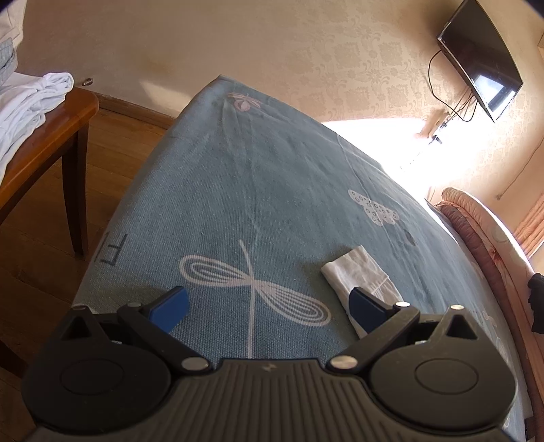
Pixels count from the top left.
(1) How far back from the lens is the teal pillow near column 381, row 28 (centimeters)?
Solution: The camera can't see the teal pillow from here.
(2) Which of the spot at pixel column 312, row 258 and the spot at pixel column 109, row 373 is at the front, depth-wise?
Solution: the spot at pixel column 109, row 373
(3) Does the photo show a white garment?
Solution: yep
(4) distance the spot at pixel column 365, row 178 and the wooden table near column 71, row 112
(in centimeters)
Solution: about 54.4 centimeters
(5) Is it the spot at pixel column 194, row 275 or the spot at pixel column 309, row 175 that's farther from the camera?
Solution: the spot at pixel column 309, row 175
